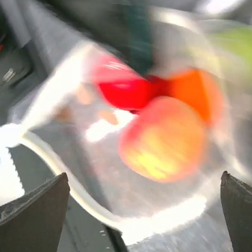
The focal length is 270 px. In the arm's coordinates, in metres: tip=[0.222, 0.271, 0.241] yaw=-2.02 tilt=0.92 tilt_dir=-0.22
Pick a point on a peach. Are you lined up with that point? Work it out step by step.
Peach: pixel (163, 140)
Spot straight below the gripper: (174, 169)
Offset right in the picture ≈ -0.008 m
Offset up in the picture ≈ 0.026 m
Picture right, in the arm's axes = (cos(yaw), sin(yaw)) = (cos(-2.02), sin(-2.02)) = (-0.434, -0.901)
Picture up, in the arm's axes = (-sin(yaw), cos(yaw)) = (0.901, -0.434)
Move = offset right · picture right + offset up · picture up = -0.008 · (-0.434, -0.901) + 0.026 · (0.901, -0.434) = (0.027, -0.004) m
Target = tip + move = (0.222, 0.271) + (0.027, -0.004) = (0.249, 0.267) m
Length of the move = √(0.027² + (-0.004)²) = 0.027 m
Lined up (within 0.02 m)? 0.027 ≥ 0.02, so no
